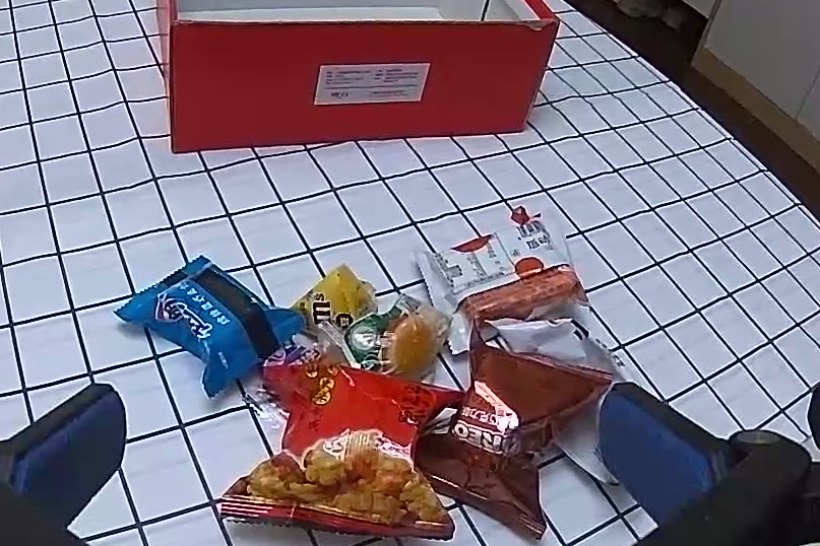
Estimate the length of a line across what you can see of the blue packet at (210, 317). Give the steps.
Real size ≈ 7.1 cm
Edges: (165, 277), (263, 363)
Size in pixels = √((263 − 165)² + (363 − 277)²) = 130 px
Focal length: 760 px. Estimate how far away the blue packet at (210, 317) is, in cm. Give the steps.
Depth = focal length × real size ÷ size in pixels = 760 × 7.1 ÷ 130 = 41.5 cm
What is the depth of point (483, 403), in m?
0.346
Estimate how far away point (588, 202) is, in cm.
54.6
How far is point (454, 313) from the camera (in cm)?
43.5
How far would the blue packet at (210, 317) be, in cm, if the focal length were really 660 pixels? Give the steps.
Depth = focal length × real size ÷ size in pixels = 660 × 7.1 ÷ 130 = 36.0 cm
